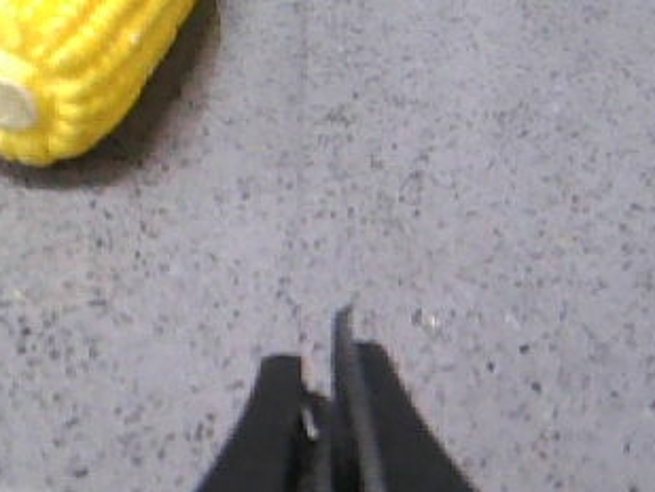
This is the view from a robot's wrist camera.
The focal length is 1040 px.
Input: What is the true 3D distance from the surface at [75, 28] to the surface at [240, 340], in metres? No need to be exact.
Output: 0.09m
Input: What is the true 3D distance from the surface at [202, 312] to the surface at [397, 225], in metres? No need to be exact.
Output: 0.06m
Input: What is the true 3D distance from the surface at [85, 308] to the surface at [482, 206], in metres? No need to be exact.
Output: 0.10m
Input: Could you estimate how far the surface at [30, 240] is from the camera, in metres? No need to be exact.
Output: 0.25m
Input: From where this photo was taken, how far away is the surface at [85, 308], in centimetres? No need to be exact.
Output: 23cm
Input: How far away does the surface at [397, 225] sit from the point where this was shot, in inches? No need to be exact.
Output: 10in
